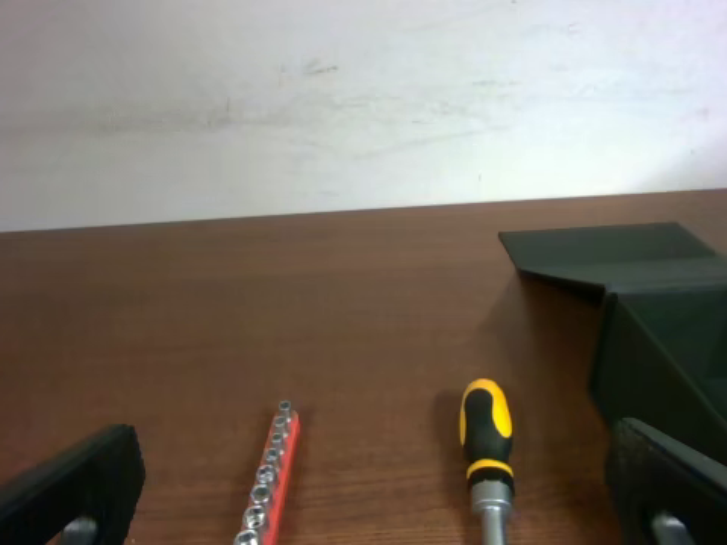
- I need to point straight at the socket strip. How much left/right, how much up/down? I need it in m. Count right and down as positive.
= (-0.056, 0.144)
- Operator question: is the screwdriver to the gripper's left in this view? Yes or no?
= no
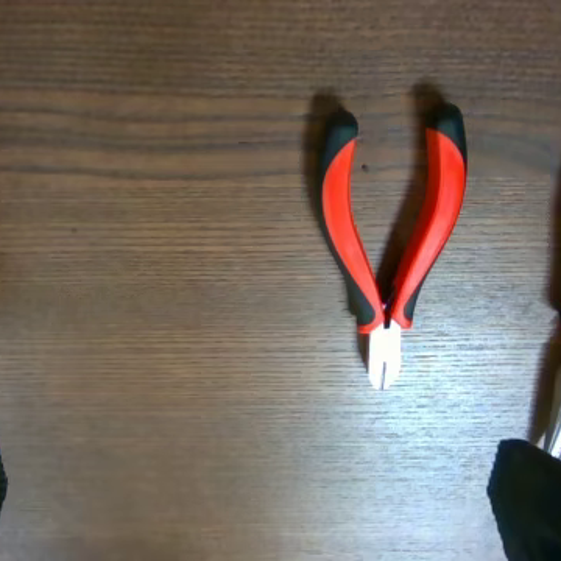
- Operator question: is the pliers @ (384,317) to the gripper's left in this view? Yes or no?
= no
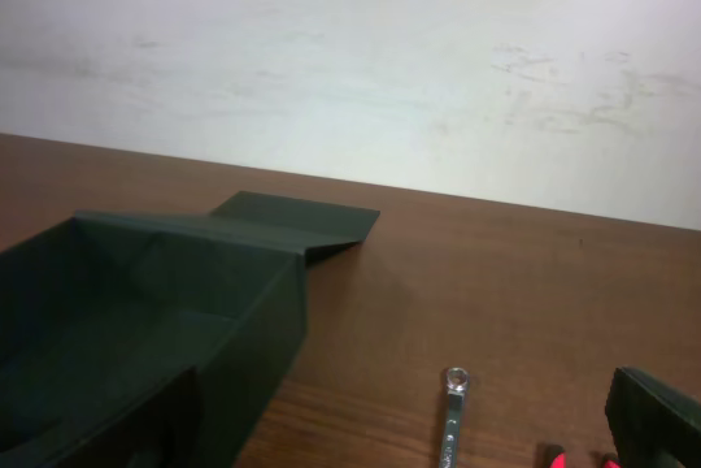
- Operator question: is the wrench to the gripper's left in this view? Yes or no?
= no
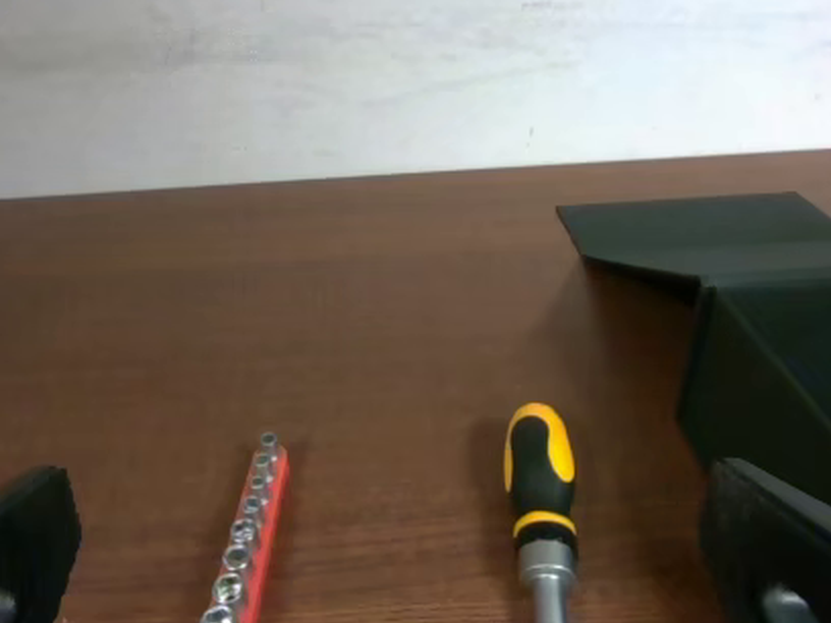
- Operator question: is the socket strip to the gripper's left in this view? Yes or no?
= yes
